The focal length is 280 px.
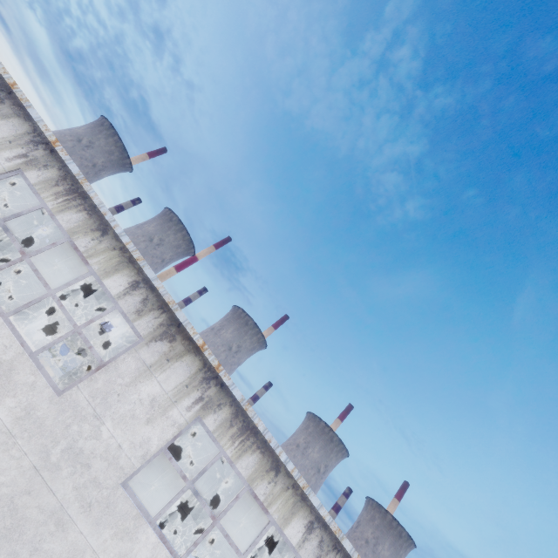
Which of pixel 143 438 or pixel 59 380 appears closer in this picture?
pixel 143 438

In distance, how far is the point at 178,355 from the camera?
7.45m

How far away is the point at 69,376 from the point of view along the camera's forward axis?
19.6 metres

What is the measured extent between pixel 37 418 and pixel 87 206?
528 cm

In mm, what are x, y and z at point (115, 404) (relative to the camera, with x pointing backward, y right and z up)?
(-6668, -3907, -3011)

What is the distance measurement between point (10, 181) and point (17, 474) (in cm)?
2021

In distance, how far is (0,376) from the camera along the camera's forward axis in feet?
19.9

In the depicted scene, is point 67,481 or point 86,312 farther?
point 86,312

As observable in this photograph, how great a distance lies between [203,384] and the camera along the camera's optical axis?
294 inches

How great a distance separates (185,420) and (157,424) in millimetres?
652

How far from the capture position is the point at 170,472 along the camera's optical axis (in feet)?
65.4

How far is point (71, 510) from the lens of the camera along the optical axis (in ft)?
19.4

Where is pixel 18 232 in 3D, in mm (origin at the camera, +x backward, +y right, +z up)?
(-20656, -19268, 3453)

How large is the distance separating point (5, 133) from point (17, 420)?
23.8 feet

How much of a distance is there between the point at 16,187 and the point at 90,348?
63.6 ft

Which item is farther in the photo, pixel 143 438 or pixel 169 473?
pixel 169 473

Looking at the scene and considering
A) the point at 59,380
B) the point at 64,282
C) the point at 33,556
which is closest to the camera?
the point at 33,556

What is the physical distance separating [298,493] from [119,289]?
7.32 m

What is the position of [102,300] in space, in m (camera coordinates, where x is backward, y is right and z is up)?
(-21.39, -13.54, -1.64)

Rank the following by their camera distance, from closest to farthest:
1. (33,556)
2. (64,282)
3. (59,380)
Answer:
(33,556), (59,380), (64,282)

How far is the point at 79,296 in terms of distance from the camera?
2094cm

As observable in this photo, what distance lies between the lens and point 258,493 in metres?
7.23

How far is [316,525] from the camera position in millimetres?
7516
